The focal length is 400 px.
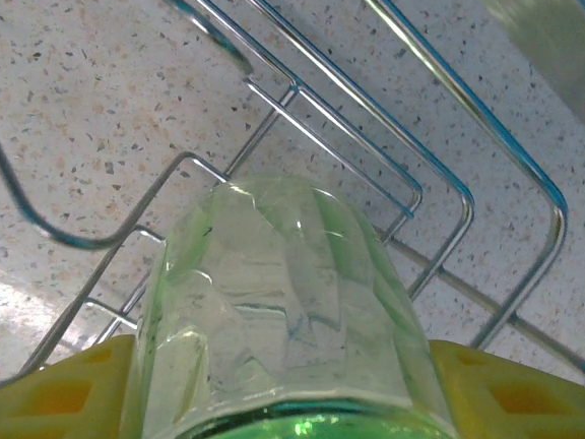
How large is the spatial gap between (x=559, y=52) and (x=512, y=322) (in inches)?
5.26

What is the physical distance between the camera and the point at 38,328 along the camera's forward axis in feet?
0.52

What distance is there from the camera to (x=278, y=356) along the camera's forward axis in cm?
6.4

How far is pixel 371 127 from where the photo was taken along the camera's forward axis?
6.59 inches

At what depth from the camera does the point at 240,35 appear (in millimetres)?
147

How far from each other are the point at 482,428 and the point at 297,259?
0.04 m

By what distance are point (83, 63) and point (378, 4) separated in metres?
0.11

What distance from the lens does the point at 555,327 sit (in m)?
0.22

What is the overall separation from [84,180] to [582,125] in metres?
0.22

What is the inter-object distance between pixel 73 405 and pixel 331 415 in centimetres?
4.3

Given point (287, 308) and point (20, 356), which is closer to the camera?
point (287, 308)

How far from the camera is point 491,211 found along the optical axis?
7.51 inches

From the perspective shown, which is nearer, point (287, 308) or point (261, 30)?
point (287, 308)

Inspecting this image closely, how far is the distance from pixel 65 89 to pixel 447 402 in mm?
151

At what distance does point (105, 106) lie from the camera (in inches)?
5.66

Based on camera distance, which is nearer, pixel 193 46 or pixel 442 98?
pixel 193 46

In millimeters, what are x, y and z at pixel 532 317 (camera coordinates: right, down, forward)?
(128, 52, 213)

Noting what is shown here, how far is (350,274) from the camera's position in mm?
81

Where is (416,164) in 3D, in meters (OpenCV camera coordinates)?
(0.055, -0.024, 0.176)

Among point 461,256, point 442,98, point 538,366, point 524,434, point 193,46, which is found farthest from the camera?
point 538,366

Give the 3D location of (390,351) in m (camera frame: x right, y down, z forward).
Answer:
(0.017, 0.023, 0.071)

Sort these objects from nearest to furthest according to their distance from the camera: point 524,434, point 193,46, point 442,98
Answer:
1. point 524,434
2. point 193,46
3. point 442,98

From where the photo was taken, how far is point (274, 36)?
0.15 m
